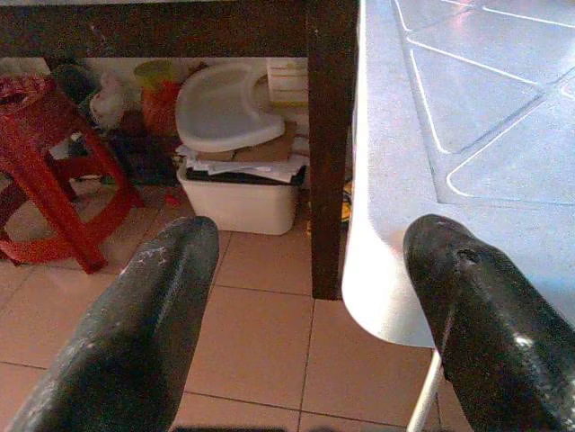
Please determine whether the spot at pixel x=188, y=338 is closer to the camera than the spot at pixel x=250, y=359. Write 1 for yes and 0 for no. 1
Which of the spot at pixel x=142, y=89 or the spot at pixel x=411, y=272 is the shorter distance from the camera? The spot at pixel x=411, y=272.
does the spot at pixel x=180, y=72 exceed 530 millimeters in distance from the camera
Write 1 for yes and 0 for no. 1
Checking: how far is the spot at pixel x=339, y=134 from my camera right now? 554 millimeters.
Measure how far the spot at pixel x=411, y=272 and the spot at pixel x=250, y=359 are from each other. 776 millimeters.
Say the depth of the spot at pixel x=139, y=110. 1095 millimeters.
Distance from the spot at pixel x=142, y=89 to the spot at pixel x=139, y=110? 74 millimeters.
